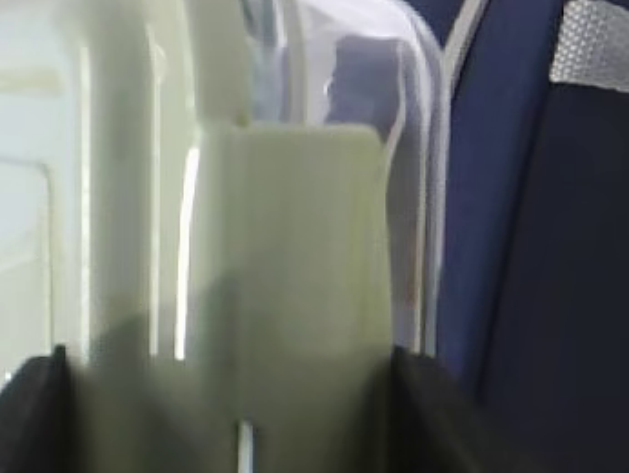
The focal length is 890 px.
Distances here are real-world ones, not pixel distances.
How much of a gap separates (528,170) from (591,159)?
1.6 centimetres

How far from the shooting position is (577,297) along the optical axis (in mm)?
212

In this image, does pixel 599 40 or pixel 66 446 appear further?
pixel 599 40

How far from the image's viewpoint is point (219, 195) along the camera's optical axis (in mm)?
97

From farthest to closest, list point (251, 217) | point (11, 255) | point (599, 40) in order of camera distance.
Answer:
point (599, 40) > point (11, 255) > point (251, 217)

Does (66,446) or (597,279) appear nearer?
(66,446)

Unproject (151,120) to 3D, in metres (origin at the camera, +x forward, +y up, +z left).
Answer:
(0.101, 0.013, 0.019)

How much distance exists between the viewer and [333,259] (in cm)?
10.2

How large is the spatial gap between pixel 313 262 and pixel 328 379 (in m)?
0.013

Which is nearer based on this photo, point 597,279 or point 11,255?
point 11,255

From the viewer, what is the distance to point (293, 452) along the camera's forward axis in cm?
10.1

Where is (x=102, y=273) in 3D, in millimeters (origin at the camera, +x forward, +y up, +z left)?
(104, -4, 25)

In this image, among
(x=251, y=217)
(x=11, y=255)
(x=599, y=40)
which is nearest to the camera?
(x=251, y=217)

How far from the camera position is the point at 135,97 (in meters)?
0.102

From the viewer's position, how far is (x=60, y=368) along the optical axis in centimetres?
10.6

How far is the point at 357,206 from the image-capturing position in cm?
10.4

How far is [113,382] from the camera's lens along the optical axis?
103 millimetres

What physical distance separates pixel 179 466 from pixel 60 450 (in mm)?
13

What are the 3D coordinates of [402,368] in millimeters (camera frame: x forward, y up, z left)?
(110, -16, -11)

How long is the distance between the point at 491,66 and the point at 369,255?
12.8 cm

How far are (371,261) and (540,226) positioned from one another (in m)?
0.111

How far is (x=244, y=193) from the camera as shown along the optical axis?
9.7 cm
